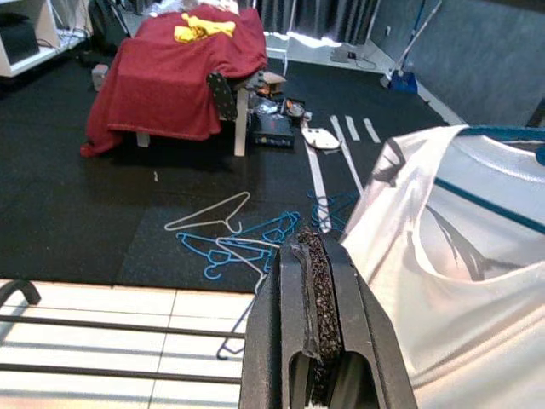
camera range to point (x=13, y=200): 44 inches
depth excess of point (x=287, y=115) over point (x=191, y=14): 16 inches
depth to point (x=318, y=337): 3 inches
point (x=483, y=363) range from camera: 11 inches
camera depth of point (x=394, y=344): 3 inches
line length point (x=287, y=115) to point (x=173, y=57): 28 inches
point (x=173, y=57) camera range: 48 inches
